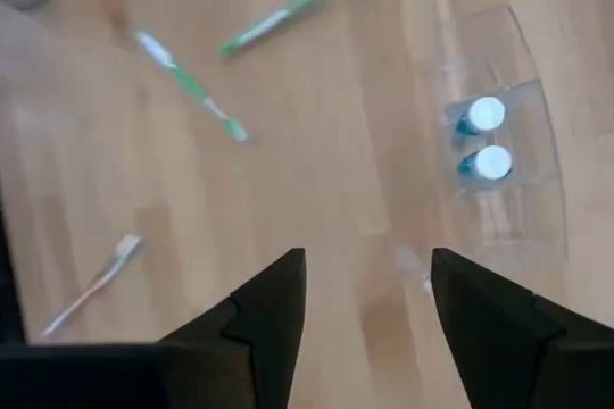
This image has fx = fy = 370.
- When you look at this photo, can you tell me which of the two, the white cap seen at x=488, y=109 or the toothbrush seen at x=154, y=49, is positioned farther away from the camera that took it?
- the toothbrush
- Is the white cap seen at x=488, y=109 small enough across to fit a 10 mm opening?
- nope
